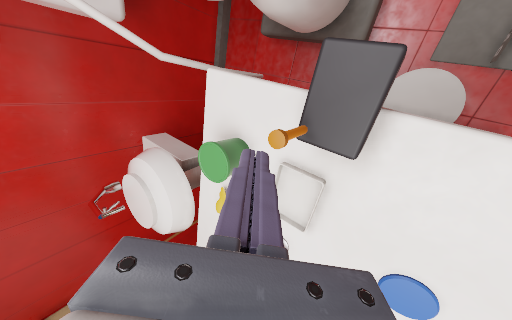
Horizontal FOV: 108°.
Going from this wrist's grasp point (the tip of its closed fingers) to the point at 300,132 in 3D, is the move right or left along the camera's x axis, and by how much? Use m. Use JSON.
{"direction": "right", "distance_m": 0.076}

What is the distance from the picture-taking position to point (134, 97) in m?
1.171

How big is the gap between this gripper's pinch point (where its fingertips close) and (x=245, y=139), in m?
0.393

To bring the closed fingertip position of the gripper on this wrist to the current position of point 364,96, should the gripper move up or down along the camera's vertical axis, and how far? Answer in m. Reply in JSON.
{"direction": "up", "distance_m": 0.098}

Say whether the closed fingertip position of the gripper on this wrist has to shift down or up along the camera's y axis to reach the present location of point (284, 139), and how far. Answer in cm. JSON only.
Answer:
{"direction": "up", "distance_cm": 2.7}

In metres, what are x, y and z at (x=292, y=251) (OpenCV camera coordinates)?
(0.110, 0.276, 0.568)

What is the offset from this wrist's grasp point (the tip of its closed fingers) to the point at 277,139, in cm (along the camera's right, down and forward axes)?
(3.1, -2.7, 9.3)

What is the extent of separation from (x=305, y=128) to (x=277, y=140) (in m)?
0.097

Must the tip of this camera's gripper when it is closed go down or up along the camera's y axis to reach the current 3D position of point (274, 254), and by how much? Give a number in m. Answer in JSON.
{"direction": "down", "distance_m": 0.037}

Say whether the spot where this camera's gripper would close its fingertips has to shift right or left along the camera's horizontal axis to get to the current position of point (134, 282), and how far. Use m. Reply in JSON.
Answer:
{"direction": "left", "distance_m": 0.029}

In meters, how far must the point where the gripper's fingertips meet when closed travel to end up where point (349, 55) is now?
0.248

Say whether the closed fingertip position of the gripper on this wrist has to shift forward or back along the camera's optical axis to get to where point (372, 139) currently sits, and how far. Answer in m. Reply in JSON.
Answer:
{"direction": "forward", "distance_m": 0.204}

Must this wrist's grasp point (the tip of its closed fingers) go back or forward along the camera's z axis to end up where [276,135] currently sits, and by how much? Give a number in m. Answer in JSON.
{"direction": "forward", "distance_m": 0.093}

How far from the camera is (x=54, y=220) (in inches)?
42.61

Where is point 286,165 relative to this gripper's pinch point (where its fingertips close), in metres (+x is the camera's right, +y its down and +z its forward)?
(0.079, 0.015, 0.308)

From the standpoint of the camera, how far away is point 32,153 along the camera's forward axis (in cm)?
90.7

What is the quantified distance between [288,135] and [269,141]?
0.103 feet

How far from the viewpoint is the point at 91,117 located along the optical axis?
1.037 m

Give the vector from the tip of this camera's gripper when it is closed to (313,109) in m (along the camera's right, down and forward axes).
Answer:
(0.106, -0.091, 0.175)
